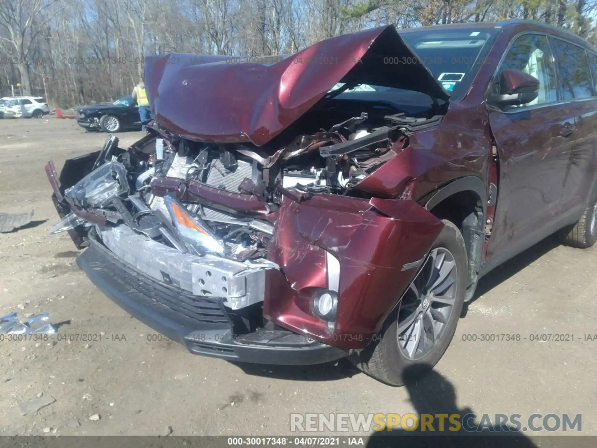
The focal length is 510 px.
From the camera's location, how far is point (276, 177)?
2.84 metres

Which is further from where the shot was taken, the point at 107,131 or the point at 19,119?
the point at 19,119

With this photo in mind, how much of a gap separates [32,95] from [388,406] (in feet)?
156

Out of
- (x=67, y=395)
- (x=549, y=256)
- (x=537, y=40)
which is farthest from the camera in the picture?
(x=549, y=256)

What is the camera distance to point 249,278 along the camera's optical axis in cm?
228

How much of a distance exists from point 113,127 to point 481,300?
18056 mm

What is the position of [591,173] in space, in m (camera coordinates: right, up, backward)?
(2.69, 0.46, -4.65)

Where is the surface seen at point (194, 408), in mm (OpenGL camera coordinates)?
(-566, -1006, -2760)

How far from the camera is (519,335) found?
358cm

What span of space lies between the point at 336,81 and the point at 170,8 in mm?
33367

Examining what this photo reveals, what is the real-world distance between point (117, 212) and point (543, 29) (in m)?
3.51

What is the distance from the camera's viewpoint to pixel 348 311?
225 centimetres

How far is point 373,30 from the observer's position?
250 centimetres

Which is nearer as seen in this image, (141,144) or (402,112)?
(402,112)

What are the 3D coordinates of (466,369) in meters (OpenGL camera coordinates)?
(1.05, -0.91, -3.16)

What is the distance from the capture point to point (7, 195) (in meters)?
7.32

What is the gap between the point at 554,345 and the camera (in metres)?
3.49

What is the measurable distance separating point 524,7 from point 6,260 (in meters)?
19.4

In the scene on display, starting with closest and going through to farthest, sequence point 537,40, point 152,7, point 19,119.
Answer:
point 537,40, point 19,119, point 152,7

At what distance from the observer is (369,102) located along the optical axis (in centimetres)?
340

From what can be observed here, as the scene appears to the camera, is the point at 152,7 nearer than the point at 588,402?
No

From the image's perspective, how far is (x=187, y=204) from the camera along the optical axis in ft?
10.2

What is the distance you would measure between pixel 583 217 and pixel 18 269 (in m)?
5.40
